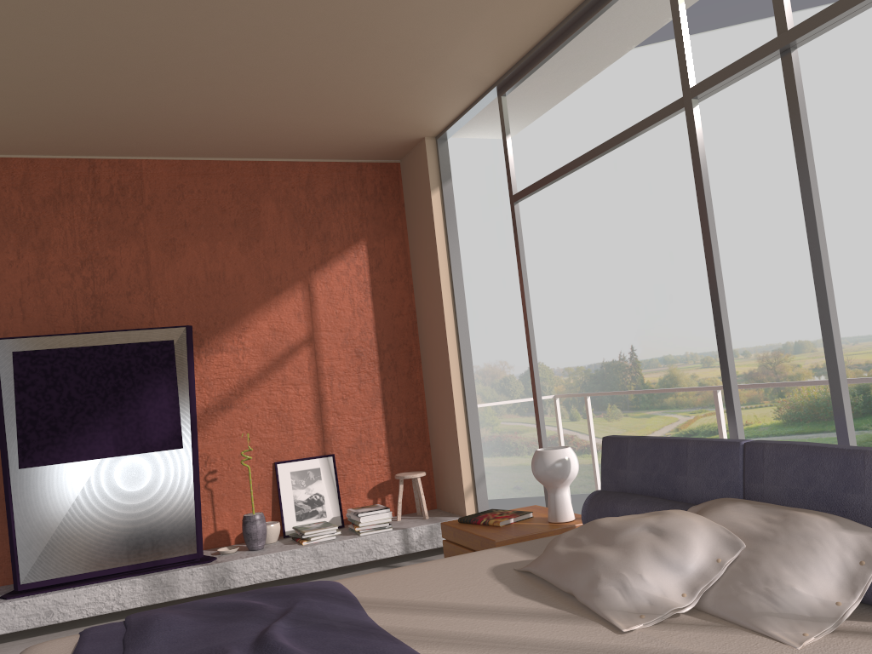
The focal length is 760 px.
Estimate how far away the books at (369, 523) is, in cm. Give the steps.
Opposite edges: (346, 520), (391, 519)
Real span ≈ 32.9 cm
Apparent span = √((391 − 346)² + (520 − 519)²) = 45 px
Depth = focal length × real span / apparent span = 760 × 32.9 / 45 = 555.6 cm
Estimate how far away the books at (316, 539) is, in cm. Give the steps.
Opposite edges: (296, 541), (336, 537)
Real span ≈ 28.8 cm
Apparent span = √((336 − 296)² + (541 − 537)²) = 40 px
Depth = focal length × real span / apparent span = 760 × 28.8 / 40 = 547.2 cm
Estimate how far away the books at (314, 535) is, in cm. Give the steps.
Opposite edges: (294, 538), (338, 530)
Real span ≈ 31.6 cm
Apparent span = √((338 − 294)² + (538 − 530)²) = 45 px
Depth = focal length × real span / apparent span = 760 × 31.6 / 45 = 533.7 cm
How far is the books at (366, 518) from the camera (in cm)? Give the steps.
Opposite edges: (346, 517), (392, 514)
Real span ≈ 33.1 cm
Apparent span = √((392 − 346)² + (517 − 514)²) = 46 px
Depth = focal length × real span / apparent span = 760 × 33.1 / 46 = 546.9 cm
